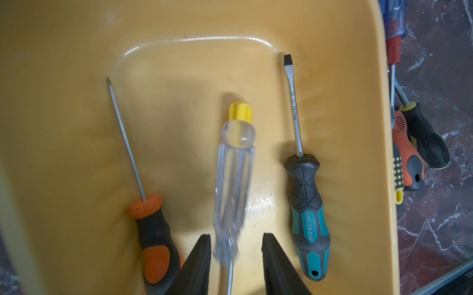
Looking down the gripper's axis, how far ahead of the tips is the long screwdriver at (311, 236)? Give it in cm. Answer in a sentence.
The remaining forward travel before the fingers are even with the long screwdriver at (311, 236) is 2.4 cm.

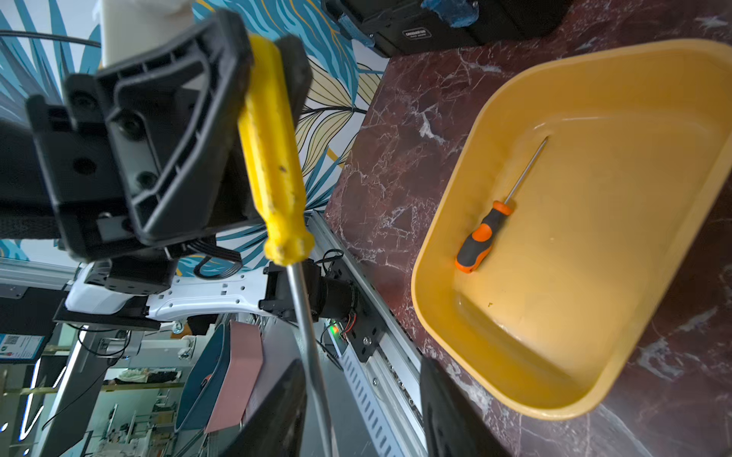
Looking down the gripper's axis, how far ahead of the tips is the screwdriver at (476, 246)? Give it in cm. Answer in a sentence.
The remaining forward travel before the fingers are even with the screwdriver at (476, 246) is 17.0 cm.

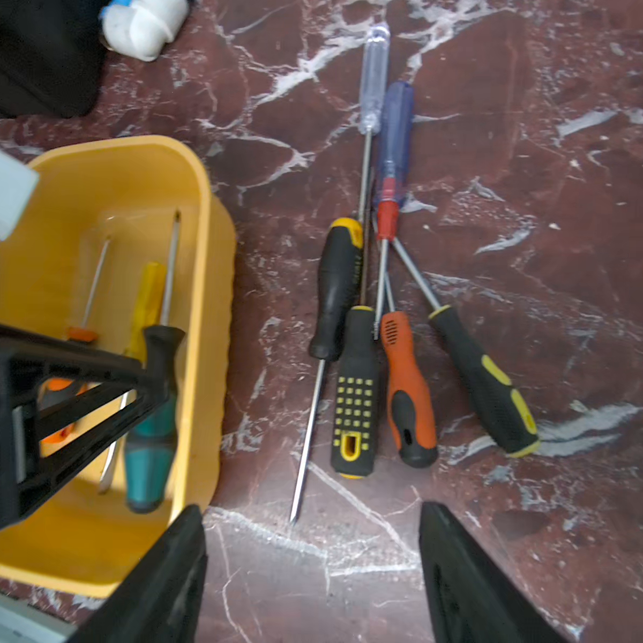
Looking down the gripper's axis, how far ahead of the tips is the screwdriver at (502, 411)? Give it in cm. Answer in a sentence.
The remaining forward travel before the fingers are even with the screwdriver at (502, 411) is 8.9 cm.

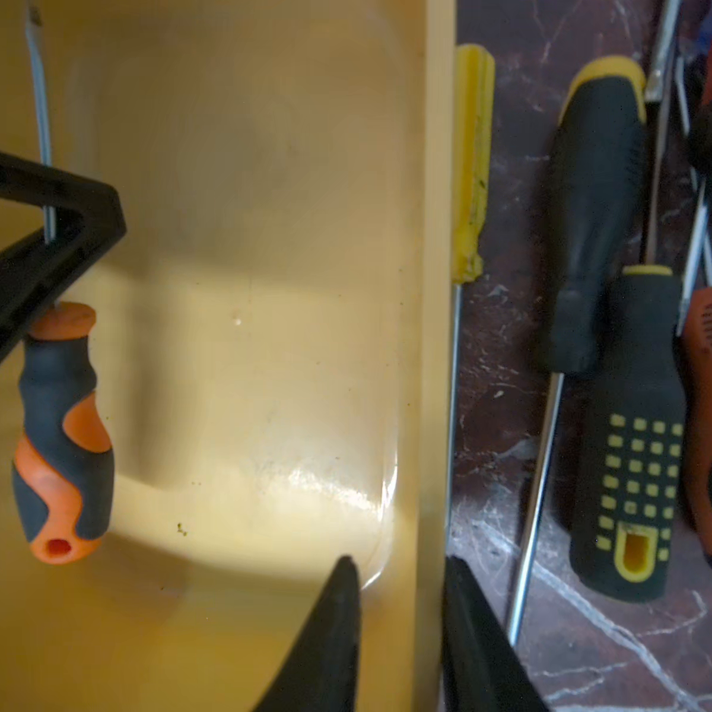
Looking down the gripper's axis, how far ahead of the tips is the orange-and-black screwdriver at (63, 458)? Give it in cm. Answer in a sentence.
The remaining forward travel before the fingers are even with the orange-and-black screwdriver at (63, 458) is 3.2 cm.

